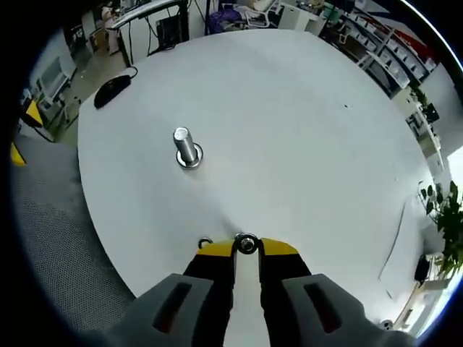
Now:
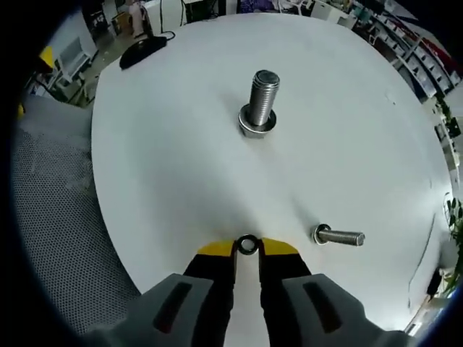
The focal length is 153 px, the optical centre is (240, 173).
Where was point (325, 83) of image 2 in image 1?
[260, 105]
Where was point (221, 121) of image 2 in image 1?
[168, 158]
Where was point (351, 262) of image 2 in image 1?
hidden
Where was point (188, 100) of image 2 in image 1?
[146, 142]
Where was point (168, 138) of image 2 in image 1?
[134, 174]
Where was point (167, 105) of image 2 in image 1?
[132, 146]
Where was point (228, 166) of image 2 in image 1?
[174, 192]
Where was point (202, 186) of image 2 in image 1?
[158, 207]
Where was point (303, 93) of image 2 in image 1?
[235, 122]
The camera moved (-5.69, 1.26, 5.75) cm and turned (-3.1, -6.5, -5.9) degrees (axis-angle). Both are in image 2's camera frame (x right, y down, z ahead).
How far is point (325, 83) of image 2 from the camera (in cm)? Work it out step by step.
In image 1: (260, 105)
Lens distortion: too large to triangulate
Depth by eye ≈ 18.4 cm
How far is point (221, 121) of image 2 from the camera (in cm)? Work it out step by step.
In image 1: (168, 158)
Lens distortion: too large to triangulate
Depth by eye ≈ 15.3 cm
